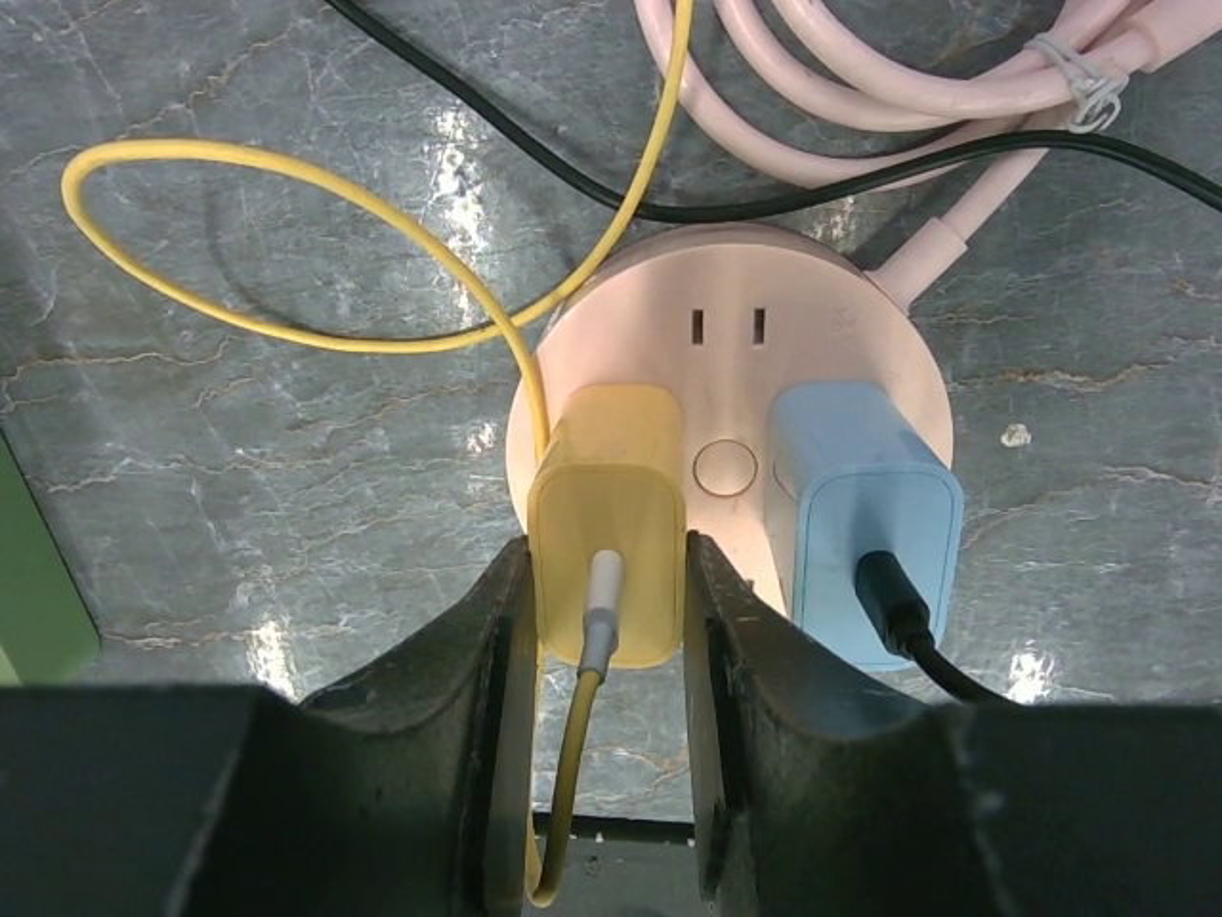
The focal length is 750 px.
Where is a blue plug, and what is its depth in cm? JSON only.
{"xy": [869, 518], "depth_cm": 12.4}
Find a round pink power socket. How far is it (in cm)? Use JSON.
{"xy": [726, 365], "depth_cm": 15.9}
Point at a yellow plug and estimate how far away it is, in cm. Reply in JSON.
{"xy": [608, 518], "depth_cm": 12.8}
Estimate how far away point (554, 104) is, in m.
0.166
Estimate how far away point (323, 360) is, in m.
0.195
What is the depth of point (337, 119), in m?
0.170
